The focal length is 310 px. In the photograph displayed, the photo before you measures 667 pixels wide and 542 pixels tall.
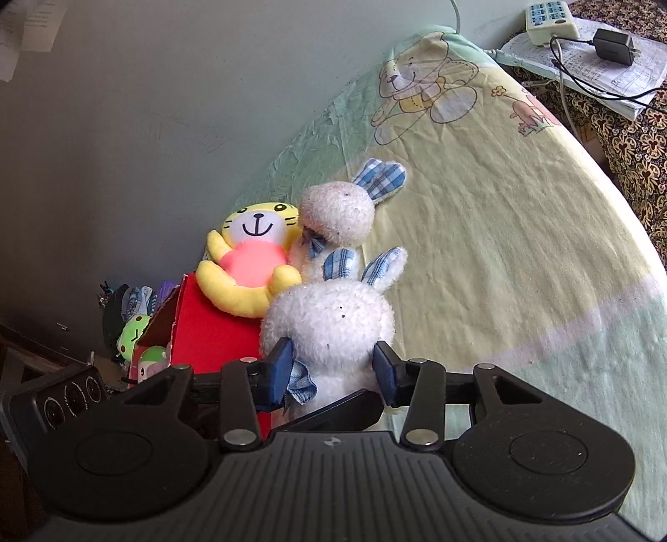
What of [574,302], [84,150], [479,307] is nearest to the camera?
[574,302]

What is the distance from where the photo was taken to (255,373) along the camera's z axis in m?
0.099

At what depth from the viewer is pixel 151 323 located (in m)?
0.431

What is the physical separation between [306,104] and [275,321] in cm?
56.4

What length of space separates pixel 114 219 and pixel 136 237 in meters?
0.101

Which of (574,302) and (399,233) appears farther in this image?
(399,233)

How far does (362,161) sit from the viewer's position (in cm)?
39.3

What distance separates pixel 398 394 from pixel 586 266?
16.0 cm

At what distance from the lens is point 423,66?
37.2 centimetres

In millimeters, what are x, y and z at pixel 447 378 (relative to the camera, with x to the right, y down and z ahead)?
(36, 34, 90)

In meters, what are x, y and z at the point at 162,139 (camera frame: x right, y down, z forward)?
(-0.394, -0.304, 0.594)

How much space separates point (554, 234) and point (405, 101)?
290 mm

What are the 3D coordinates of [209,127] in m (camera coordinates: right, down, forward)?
(-0.271, -0.313, 0.591)

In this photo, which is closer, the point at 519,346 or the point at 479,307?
the point at 519,346

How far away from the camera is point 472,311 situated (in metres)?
0.208

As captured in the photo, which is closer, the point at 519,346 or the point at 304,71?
the point at 519,346

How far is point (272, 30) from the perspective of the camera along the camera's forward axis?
432 millimetres

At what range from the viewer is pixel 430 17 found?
0.409m

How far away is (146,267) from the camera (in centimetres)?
97.7

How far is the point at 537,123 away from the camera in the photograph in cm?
21.0

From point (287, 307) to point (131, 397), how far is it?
8.3 centimetres

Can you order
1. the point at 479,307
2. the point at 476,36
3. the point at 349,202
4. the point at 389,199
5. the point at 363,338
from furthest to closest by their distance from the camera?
the point at 476,36 → the point at 389,199 → the point at 349,202 → the point at 479,307 → the point at 363,338

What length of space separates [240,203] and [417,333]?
60.5 centimetres
